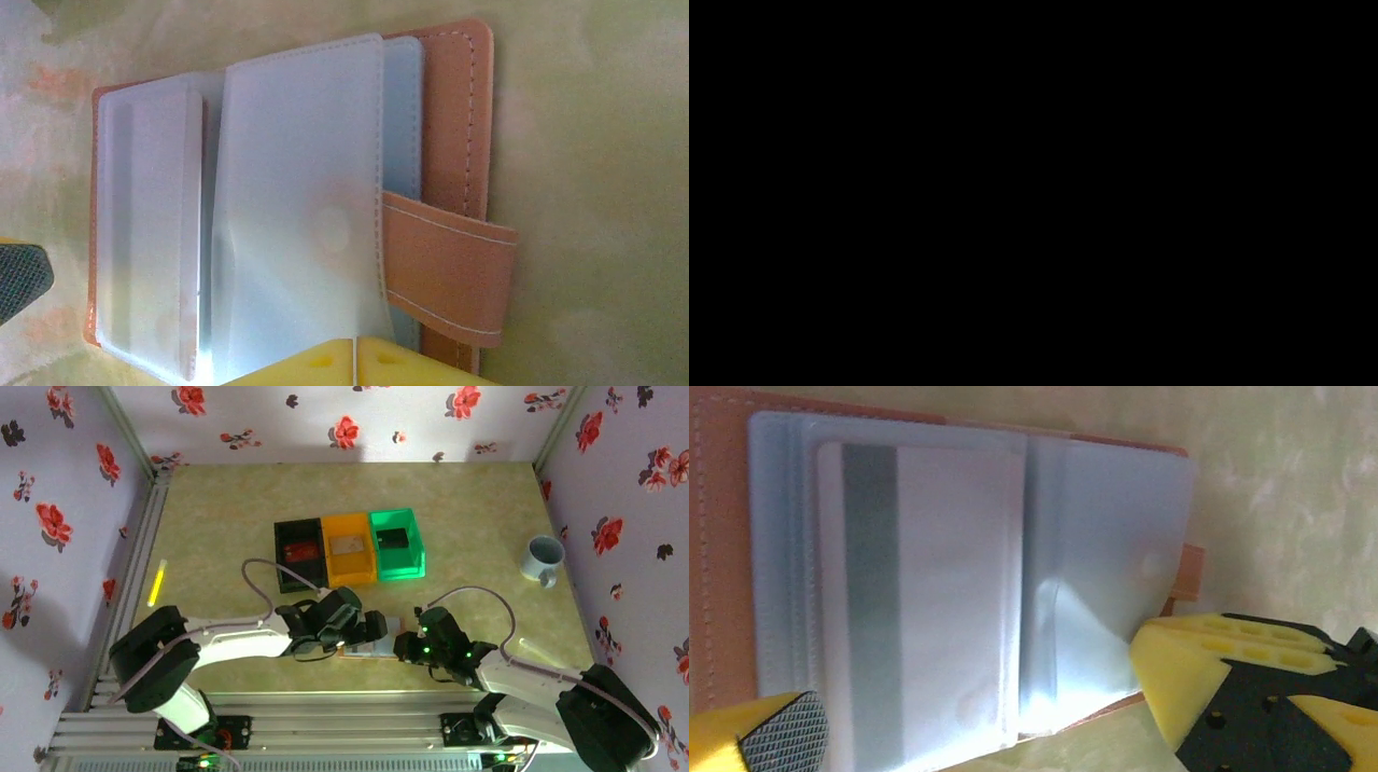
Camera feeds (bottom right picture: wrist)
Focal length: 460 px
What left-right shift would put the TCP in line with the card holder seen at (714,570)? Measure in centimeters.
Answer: That's 7.5 cm to the left.
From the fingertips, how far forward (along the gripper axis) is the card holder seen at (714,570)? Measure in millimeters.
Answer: Estimated 17 mm.
